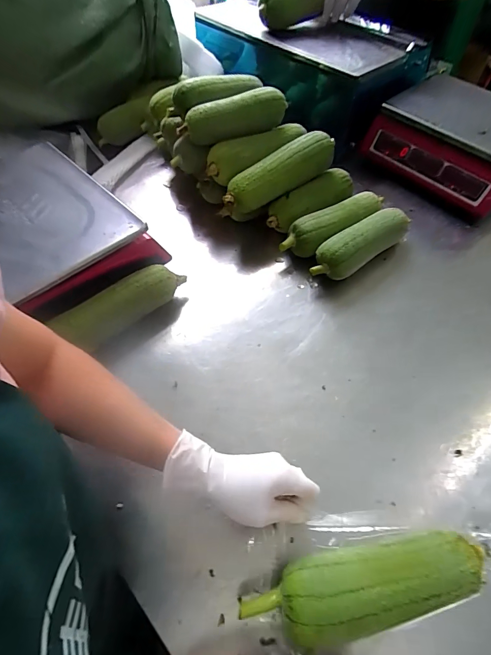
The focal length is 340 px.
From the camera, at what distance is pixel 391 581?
287 mm

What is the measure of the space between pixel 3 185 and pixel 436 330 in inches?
27.95

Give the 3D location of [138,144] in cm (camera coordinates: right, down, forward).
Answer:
(-24.5, -41.7, 79.8)

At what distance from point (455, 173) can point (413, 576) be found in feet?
2.087

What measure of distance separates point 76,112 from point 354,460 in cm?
90.5

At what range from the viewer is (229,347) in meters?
0.509

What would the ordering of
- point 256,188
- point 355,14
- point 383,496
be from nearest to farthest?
1. point 383,496
2. point 256,188
3. point 355,14

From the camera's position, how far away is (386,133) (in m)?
0.674

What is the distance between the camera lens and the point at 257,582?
0.335m

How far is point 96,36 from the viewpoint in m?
0.661

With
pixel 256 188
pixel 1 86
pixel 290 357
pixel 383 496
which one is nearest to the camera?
pixel 383 496

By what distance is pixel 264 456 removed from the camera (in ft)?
1.149

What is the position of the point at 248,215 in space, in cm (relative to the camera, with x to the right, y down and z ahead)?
(0.6, -20.5, 63.7)

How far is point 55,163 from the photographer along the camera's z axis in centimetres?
58.6

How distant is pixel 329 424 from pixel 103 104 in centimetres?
86.4

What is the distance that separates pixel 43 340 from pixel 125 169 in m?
0.588

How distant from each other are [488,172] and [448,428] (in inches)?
17.61

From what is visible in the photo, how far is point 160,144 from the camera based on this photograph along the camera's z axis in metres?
0.782

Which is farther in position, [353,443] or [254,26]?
[254,26]

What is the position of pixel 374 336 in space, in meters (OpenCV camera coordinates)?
(0.196, 0.014, 0.510)

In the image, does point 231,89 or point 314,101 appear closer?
point 231,89

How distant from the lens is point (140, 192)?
2.437 ft

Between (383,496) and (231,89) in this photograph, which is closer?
(383,496)
